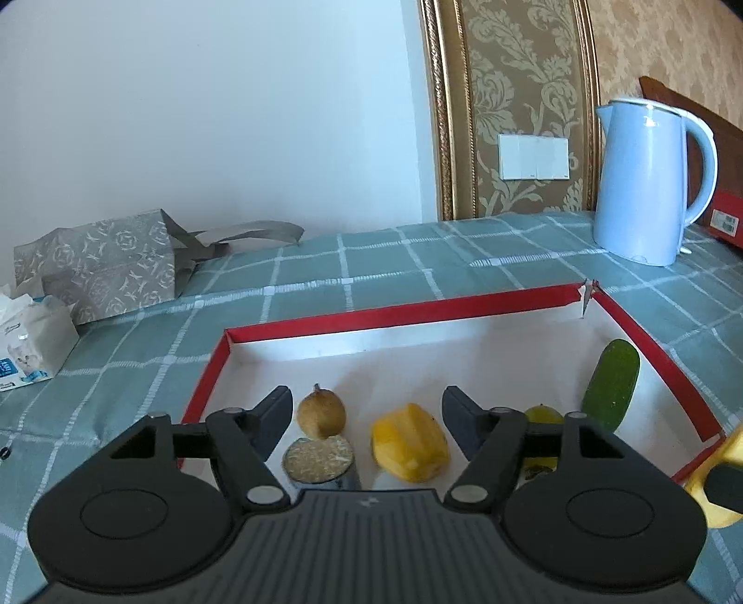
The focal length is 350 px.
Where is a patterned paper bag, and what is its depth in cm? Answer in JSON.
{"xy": [100, 265], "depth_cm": 35.0}
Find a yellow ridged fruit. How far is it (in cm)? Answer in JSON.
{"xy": [410, 443], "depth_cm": 16.6}
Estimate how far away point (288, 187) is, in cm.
64.1
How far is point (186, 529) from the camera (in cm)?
4.7
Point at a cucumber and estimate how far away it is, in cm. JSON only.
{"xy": [609, 384], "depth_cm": 17.2}
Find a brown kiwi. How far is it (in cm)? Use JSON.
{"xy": [322, 414], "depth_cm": 19.0}
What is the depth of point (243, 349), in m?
0.27
